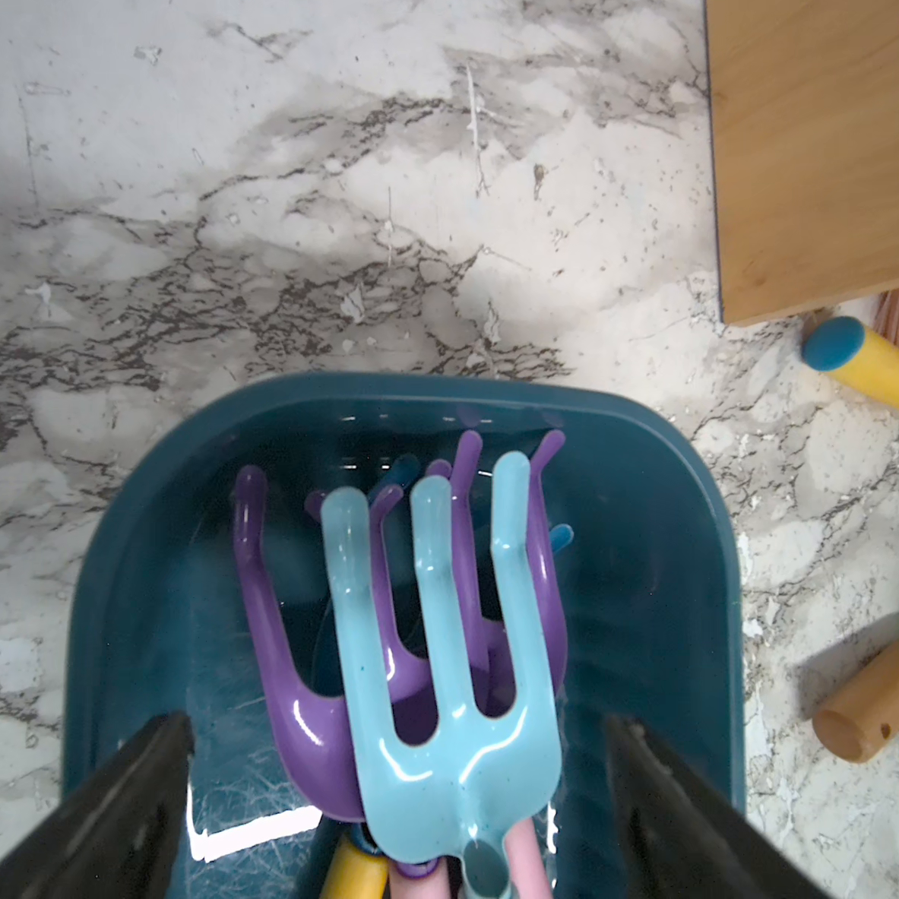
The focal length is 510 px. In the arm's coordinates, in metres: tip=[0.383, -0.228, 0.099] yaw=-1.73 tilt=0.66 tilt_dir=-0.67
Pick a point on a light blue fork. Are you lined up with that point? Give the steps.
Light blue fork: at (444, 698)
Where the gripper would land if lowered straight down: (361, 702)
Error right in the picture: about 0.019 m
Error up in the picture: about 0.000 m
Picture right, in the arm's axes = (cos(yaw), sin(yaw)) = (cos(-1.73), sin(-1.73)) = (-0.159, -0.987)
Picture up, in the arm's axes = (-sin(yaw), cos(yaw)) = (0.987, -0.159)
Move = error right * picture right + error up * picture up = 0.019 * (-0.159, -0.987) + 0.000 * (0.987, -0.159) = (-0.003, -0.019) m
Goal = tip + move = (0.383, -0.228) + (-0.003, -0.019) = (0.380, -0.247) m
Distance to move = sqrt((-0.003)^2 + (-0.019)^2) = 0.019 m
Lined up (within 0.02 m)? 0.019 < 0.02, so yes
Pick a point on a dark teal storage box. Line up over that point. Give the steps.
Dark teal storage box: at (672, 588)
Where the gripper would land if lowered straight down: (361, 702)
Error right in the picture: about 0.104 m
Error up in the picture: about 0.017 m
Picture right, in the arm's axes = (cos(yaw), sin(yaw)) = (cos(-1.73), sin(-1.73)) = (-0.159, -0.987)
Picture up, in the arm's axes = (-sin(yaw), cos(yaw)) = (0.987, -0.159)
Move = error right * picture right + error up * picture up = 0.104 * (-0.159, -0.987) + 0.017 * (0.987, -0.159) = (0.000, -0.105) m
Goal = tip + move = (0.383, -0.228) + (0.000, -0.105) = (0.383, -0.333) m
Distance to move = sqrt(0.000^2 + (-0.105)^2) = 0.105 m
Lined up to begin with (within 0.02 m)? 0.105 >= 0.02, so no
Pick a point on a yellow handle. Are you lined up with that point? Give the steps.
Yellow handle: at (889, 378)
Where the gripper would land if lowered straight down: (361, 702)
Error right in the picture: about 0.269 m
Error up in the picture: about 0.096 m
Picture right, in the arm's axes = (cos(yaw), sin(yaw)) = (cos(-1.73), sin(-1.73)) = (-0.159, -0.987)
Picture up, in the arm's axes = (-sin(yaw), cos(yaw)) = (0.987, -0.159)
Move = error right * picture right + error up * picture up = 0.269 * (-0.159, -0.987) + 0.096 * (0.987, -0.159) = (0.052, -0.281) m
Goal = tip + move = (0.383, -0.228) + (0.052, -0.281) = (0.435, -0.509) m
Distance to move = sqrt(0.052^2 + (-0.281)^2) = 0.286 m
Lined up (within 0.02 m)? 0.286 >= 0.02, so no
